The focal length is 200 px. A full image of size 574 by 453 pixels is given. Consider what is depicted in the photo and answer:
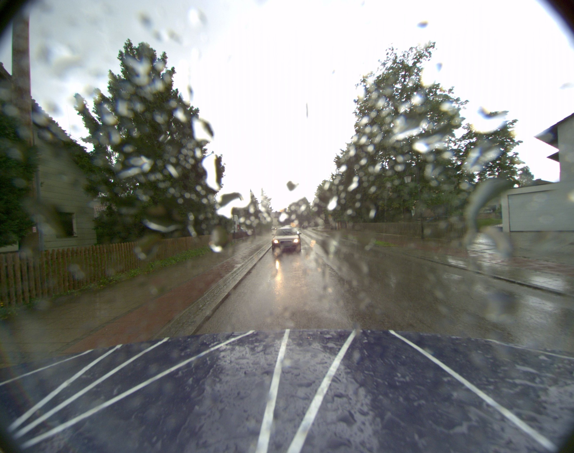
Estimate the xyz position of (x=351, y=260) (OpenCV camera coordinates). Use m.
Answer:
(2.79, 1.38, 8.80)

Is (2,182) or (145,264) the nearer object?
(2,182)

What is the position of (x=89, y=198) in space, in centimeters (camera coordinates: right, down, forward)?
(-841, -127, 852)

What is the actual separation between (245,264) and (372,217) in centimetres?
1845

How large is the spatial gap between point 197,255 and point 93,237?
545cm

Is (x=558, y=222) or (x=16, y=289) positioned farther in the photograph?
(x=558, y=222)

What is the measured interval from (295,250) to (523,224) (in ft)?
43.9

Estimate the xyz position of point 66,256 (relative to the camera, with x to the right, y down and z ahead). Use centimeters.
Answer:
(-500, 63, 454)

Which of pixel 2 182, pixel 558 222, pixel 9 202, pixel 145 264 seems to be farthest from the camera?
pixel 558 222

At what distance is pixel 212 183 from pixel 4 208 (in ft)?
23.0

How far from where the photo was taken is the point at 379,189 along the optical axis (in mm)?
18877

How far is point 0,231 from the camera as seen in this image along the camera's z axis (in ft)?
12.1

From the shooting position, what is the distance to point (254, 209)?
4182cm

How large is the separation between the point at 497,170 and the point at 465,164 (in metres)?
1.90

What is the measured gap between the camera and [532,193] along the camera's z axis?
11.3 m

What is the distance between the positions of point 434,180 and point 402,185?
2293mm

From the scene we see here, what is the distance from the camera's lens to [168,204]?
8.92 metres

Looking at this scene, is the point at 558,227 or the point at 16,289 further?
the point at 558,227

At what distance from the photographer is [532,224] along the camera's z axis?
1145 centimetres

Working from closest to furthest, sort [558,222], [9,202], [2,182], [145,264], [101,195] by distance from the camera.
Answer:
1. [2,182]
2. [9,202]
3. [145,264]
4. [101,195]
5. [558,222]

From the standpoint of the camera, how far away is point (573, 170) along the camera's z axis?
44.5ft

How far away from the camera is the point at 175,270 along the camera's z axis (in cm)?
807

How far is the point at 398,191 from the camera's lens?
16.4 m
